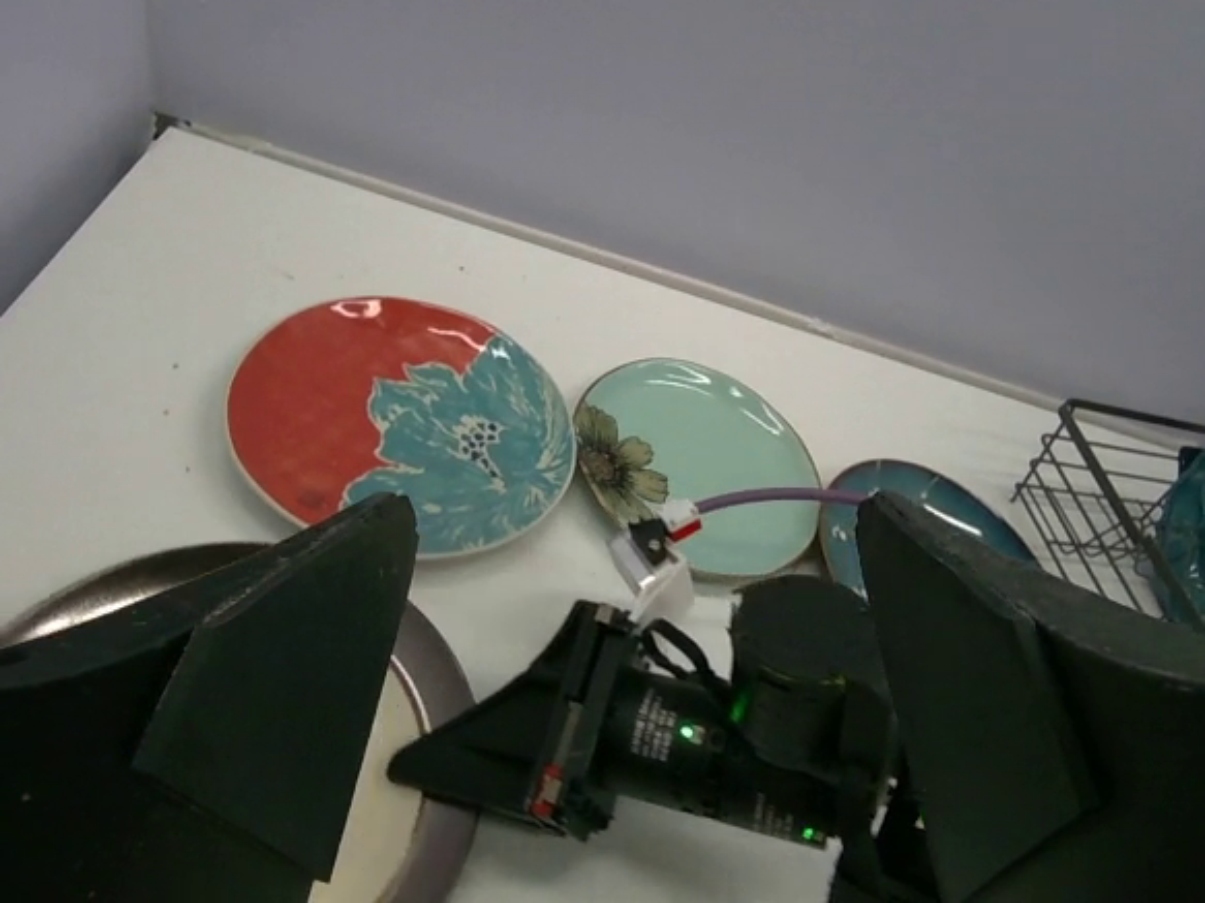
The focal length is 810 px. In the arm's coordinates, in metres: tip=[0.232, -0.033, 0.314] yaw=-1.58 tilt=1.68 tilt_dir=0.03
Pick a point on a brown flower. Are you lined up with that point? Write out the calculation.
Brown flower: at (612, 463)
Going straight down, the gripper lands: below the image
Error right in the image ≈ 0.083 m
Error up in the image ≈ 0.288 m
Image right, in the arm's axes = (cos(yaw), sin(yaw)) = (cos(-1.58), sin(-1.58)) = (-0.009, -1.000)
Image up, in the arm's axes = (-sin(yaw), cos(yaw)) = (1.000, -0.009)
Move = error right · image right + error up · image up = 0.083 · (-0.009, -1.000) + 0.288 · (1.000, -0.009) = (0.287, -0.086) m
New position = tip + move = (0.232, -0.033) + (0.287, -0.086) = (0.519, -0.119) m
Distance to move = √(0.287² + (-0.086)²) = 0.300 m
Lined up (within 0.02 m)? 0.300 ≥ 0.02, so no
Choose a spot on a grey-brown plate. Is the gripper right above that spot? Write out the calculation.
Grey-brown plate: at (424, 666)
Going straight down, the gripper lands: below the image
Error right in the image ≈ -0.012 m
Error up in the image ≈ 0.112 m
Image right, in the arm's axes = (cos(yaw), sin(yaw)) = (cos(-1.58), sin(-1.58)) = (-0.009, -1.000)
Image up, in the arm's axes = (-sin(yaw), cos(yaw)) = (1.000, -0.009)
Move = error right · image right + error up · image up = -0.012 · (-0.009, -1.000) + 0.112 · (1.000, -0.009) = (0.112, 0.011) m
New position = tip + move = (0.232, -0.033) + (0.112, 0.011) = (0.344, -0.022) m
Distance to move = √(0.112² + 0.011²) = 0.113 m
Lined up (within 0.02 m)? 0.113 ≥ 0.02, so no
